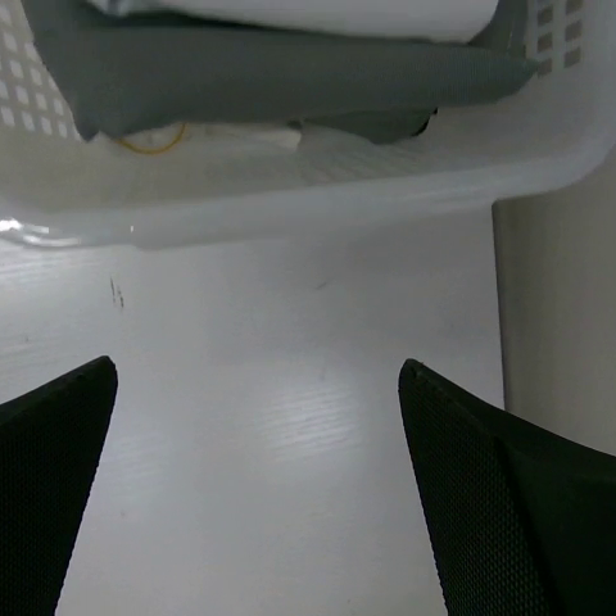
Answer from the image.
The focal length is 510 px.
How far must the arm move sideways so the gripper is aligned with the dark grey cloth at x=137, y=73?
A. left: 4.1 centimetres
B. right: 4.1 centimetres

A. left: 4.1 centimetres

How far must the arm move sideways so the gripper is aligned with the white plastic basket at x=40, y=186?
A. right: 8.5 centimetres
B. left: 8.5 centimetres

B. left: 8.5 centimetres

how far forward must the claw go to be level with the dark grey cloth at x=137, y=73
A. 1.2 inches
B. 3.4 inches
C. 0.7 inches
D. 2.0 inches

B. 3.4 inches

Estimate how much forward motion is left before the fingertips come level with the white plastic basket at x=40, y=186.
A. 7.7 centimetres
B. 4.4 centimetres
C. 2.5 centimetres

A. 7.7 centimetres

